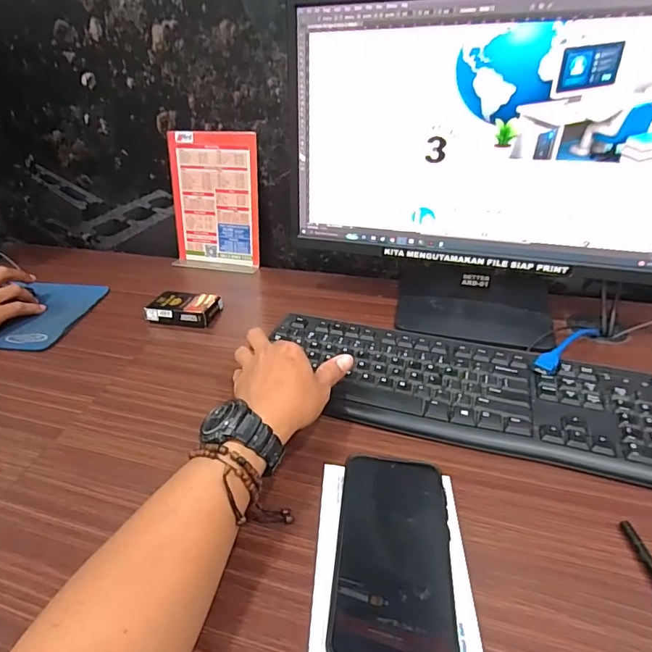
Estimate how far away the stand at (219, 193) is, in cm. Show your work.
Edge pixels: (212, 131), (214, 269)
Actual span ≈ 22.5 cm
Span in the image = √((214 - 212)² + (269 - 131)²) = 138 px
Focal length ≈ 460 px
Depth = focal length · actual span / span in the image = 460 · 22.5 / 138 = 75.0 cm
